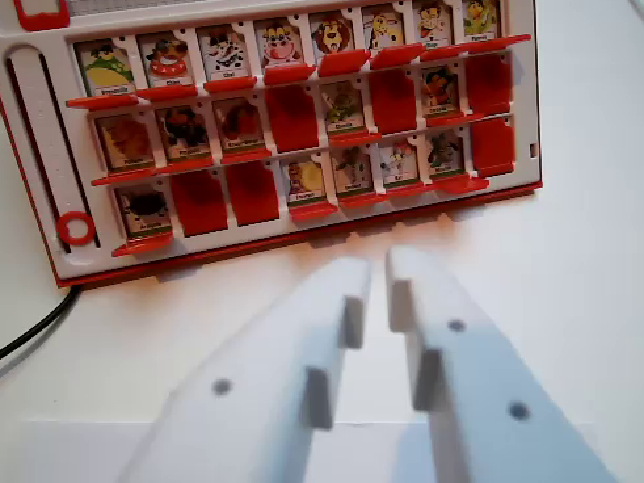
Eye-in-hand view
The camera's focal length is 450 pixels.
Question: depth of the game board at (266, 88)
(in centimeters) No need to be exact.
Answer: 26 cm

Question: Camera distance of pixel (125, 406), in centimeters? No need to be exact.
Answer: 25 cm

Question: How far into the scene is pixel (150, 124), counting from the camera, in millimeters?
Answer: 254 mm

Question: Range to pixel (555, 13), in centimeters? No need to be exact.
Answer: 40 cm

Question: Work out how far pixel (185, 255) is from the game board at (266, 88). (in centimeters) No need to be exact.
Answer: 11 cm

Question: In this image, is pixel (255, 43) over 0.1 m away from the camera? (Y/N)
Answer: Y

